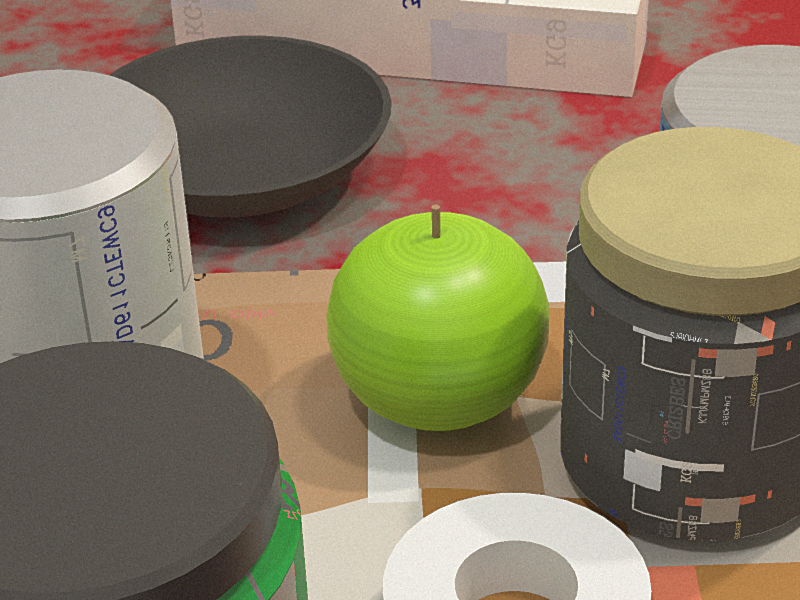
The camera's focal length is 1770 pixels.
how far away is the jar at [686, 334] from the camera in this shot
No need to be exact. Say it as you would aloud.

eighteen inches

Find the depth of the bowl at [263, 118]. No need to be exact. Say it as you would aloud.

twenty-seven inches

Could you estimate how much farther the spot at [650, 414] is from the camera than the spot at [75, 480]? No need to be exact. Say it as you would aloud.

five inches

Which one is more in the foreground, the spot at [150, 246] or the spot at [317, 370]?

the spot at [150, 246]

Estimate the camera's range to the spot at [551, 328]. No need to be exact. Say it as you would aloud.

twenty-three inches

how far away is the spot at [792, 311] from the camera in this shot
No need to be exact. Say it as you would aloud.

eighteen inches

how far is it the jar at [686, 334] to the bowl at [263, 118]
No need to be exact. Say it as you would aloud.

eleven inches

